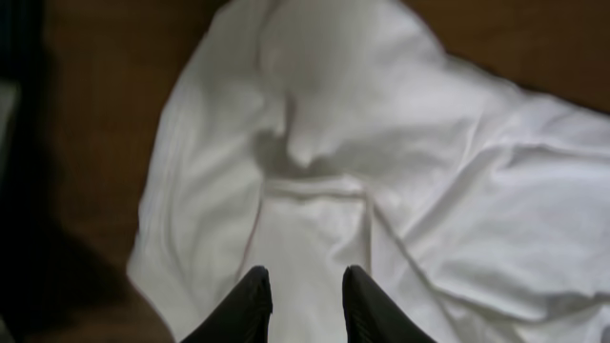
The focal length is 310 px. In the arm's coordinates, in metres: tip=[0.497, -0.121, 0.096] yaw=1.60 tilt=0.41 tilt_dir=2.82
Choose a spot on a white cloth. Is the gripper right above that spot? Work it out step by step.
White cloth: pixel (315, 219)
Where the gripper would land: (281, 215)
Error right in the picture ≈ 0.020 m
Error up in the picture ≈ -0.004 m
Picture right, in the arm's axes = (cos(yaw), sin(yaw)) = (cos(1.60), sin(1.60)) = (-0.029, 1.000)
Picture up, in the arm's axes = (-sin(yaw), cos(yaw)) = (-1.000, -0.029)
Move = error right × picture right + error up × picture up = 0.020 × (-0.029, 1.000) + (-0.004) × (-1.000, -0.029) = (0.003, 0.020) m
Target = tip + move = (0.497, -0.121) + (0.003, 0.020) = (0.500, -0.101) m
Distance to move = √(0.003² + 0.020²) = 0.02022 m
Lined up (within 0.02 m)? 0.02022 ≥ 0.02, so no
